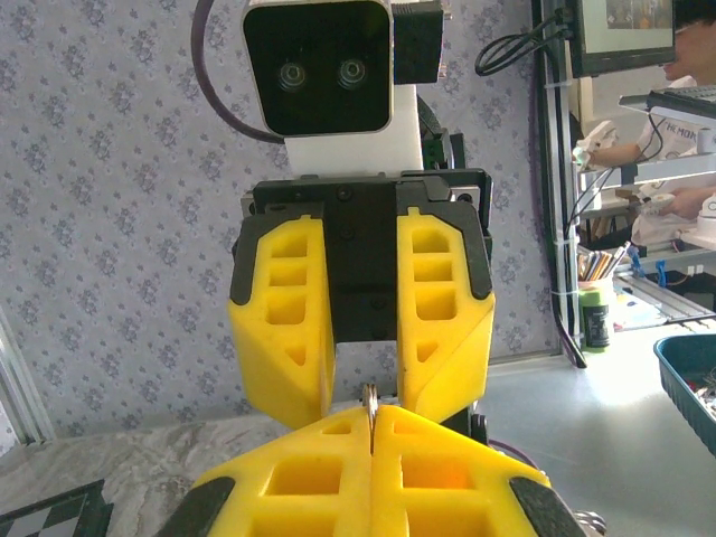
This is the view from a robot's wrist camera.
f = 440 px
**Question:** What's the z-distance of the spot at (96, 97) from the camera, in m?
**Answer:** approx. 0.702 metres

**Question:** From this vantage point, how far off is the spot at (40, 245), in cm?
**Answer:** approx. 76.8 centimetres

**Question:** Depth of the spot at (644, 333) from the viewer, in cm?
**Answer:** approx. 77.6 centimetres

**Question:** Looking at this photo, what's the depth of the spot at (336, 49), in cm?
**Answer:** approx. 13.1 centimetres

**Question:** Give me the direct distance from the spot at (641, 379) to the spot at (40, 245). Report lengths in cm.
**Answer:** approx. 101.7 centimetres

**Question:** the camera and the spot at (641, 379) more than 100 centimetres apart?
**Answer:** no

